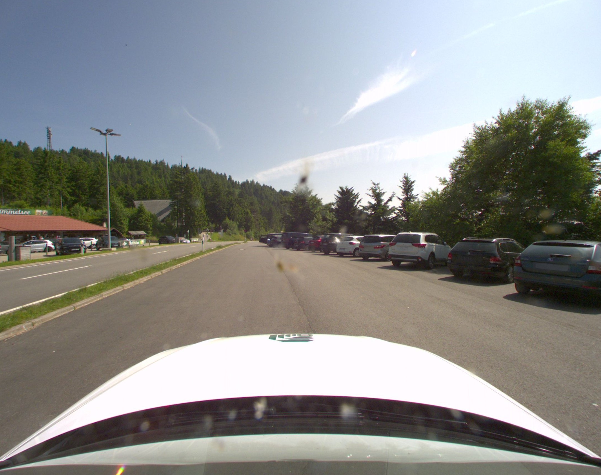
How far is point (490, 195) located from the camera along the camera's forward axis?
1660 centimetres

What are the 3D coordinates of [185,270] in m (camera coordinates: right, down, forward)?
(-4.79, 1.37, 11.02)

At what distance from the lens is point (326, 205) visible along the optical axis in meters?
41.5

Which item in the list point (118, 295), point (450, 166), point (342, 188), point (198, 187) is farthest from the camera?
point (198, 187)

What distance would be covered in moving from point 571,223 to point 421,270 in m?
9.33

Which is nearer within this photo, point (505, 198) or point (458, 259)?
point (458, 259)

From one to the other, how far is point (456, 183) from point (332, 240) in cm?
911

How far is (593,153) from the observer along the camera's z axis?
49.6 feet

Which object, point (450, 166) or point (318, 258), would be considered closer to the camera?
point (318, 258)

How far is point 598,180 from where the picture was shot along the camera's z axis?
13.4 metres

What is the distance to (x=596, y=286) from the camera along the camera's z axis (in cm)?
597

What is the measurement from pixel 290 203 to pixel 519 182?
30.5 metres

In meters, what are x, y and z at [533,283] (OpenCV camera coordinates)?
(5.55, 1.08, 6.76)

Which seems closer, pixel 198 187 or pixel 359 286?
pixel 359 286

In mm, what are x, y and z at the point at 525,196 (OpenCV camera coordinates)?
(10830, -1965, 13538)

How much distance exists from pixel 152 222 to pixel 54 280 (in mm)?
67801

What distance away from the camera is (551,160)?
41.5ft

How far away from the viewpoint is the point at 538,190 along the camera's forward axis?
14.6m

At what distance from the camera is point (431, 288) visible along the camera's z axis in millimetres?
7791

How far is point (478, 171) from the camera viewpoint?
1528cm

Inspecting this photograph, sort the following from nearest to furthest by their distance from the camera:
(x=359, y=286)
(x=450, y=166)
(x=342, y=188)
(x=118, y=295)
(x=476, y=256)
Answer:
(x=118, y=295), (x=359, y=286), (x=476, y=256), (x=450, y=166), (x=342, y=188)

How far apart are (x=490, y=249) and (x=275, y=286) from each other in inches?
279

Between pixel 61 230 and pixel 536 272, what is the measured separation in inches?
2502
